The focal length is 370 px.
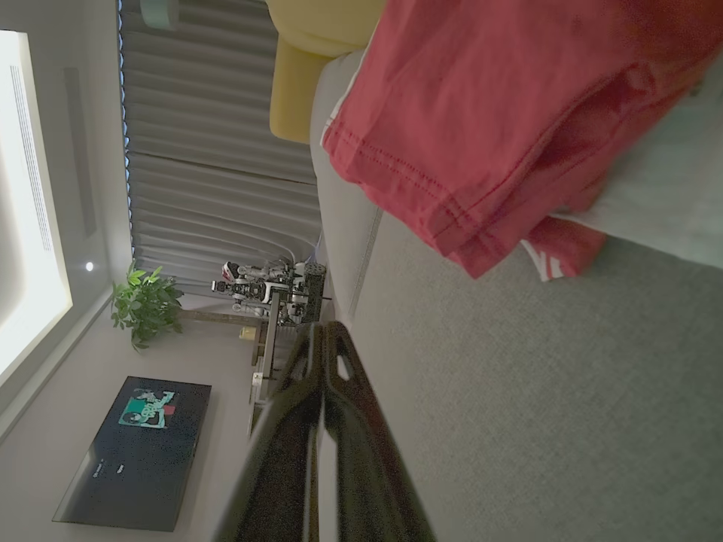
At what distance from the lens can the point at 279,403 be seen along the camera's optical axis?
2.92 inches

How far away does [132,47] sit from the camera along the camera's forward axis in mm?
2707

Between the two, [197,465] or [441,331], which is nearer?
[441,331]

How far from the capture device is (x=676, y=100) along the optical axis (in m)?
0.13

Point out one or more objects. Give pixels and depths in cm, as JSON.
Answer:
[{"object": "garment", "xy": [498, 120], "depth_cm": 14.4}]

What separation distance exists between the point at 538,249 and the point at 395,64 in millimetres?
111

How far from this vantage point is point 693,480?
0.424 ft

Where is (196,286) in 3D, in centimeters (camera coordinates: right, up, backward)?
(-182.5, -17.4, -393.2)

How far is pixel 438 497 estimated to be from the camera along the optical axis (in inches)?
10.04

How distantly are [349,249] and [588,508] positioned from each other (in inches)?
23.95

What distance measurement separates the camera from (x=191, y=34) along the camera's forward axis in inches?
108.53

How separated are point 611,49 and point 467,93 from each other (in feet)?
0.16

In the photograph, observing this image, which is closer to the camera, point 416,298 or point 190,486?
point 416,298

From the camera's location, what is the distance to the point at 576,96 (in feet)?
0.40

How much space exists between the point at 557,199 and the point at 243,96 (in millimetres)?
3432

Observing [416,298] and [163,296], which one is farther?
[163,296]

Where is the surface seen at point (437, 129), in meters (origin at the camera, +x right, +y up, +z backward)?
(0.033, 0.061, -0.166)

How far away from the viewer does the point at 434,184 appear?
0.573 ft
